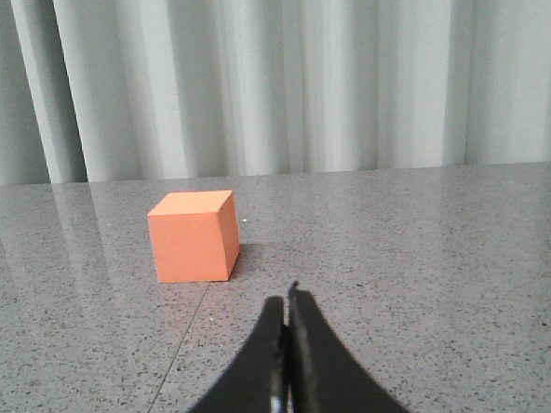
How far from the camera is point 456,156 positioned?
2.333ft

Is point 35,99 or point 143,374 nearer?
point 143,374

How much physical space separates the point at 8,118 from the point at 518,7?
0.785m

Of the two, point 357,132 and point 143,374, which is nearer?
point 143,374

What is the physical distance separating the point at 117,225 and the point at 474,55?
1.800ft

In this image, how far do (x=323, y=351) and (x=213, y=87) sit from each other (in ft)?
2.203

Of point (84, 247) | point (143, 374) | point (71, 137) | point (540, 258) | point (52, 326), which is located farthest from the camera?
point (71, 137)

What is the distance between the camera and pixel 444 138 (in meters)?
0.685

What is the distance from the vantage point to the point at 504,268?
0.374m

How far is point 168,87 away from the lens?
68.4cm

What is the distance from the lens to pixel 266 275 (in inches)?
15.42

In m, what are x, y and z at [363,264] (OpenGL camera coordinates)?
(0.076, -0.050, -0.397)

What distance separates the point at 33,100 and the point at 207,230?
501 mm

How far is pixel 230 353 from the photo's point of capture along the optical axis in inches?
11.52

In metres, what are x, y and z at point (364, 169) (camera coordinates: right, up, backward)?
(0.140, 0.058, -0.720)

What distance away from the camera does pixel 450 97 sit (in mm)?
669

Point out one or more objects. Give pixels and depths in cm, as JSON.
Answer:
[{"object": "orange cube", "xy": [192, 237], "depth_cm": 37.8}]

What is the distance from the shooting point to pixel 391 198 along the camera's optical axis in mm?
564
